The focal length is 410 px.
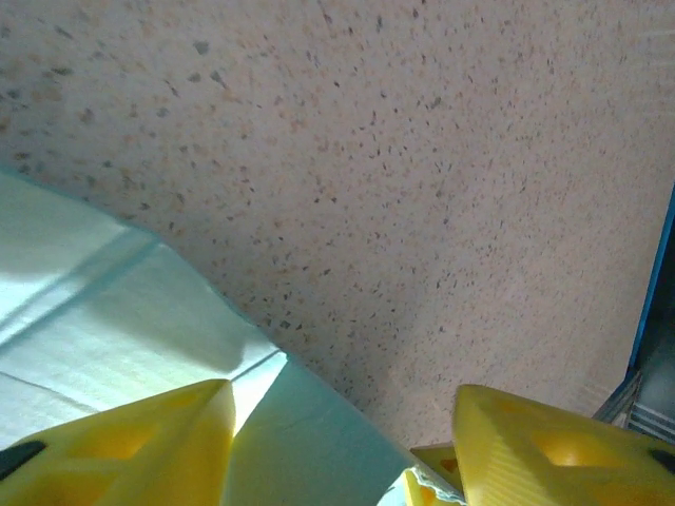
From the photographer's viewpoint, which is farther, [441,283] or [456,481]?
[441,283]

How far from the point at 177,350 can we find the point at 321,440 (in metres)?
0.053

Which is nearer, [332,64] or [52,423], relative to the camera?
[52,423]

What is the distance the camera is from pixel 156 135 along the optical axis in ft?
0.397

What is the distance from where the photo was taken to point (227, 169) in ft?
0.450

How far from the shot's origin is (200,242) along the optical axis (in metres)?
0.139

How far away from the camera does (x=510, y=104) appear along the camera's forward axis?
0.732ft

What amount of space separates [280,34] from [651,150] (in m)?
0.392

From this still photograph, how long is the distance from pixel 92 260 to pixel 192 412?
55mm

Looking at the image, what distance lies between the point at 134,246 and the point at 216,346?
35mm

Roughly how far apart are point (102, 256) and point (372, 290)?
123mm

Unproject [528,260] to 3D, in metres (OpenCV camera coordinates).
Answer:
(0.135, 0.006, 0.288)

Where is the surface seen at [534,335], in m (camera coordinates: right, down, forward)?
(0.160, 0.068, 0.333)

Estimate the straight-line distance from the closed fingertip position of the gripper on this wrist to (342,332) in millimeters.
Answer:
101

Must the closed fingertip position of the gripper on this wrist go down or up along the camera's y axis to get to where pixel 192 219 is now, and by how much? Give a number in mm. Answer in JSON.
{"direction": "up", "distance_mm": 45}

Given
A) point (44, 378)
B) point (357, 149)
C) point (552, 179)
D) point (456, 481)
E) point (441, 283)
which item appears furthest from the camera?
point (552, 179)

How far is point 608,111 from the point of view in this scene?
11.72 inches

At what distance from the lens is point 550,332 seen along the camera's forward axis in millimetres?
352

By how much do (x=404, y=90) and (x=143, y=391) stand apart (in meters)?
0.150

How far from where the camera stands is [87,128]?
0.361ft

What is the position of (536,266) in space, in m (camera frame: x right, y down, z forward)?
(0.146, 0.010, 0.299)

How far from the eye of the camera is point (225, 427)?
0.086 meters

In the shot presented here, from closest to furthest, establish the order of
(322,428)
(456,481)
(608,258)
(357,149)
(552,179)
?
(322,428) < (456,481) < (357,149) < (552,179) < (608,258)

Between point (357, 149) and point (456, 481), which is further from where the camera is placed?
point (357, 149)

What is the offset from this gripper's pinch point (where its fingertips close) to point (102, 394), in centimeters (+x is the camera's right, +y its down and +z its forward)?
(-6.9, 0.7, 2.5)

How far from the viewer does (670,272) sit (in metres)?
0.527

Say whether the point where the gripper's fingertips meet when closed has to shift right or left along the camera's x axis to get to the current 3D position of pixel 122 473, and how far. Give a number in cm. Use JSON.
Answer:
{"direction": "left", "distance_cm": 3.1}
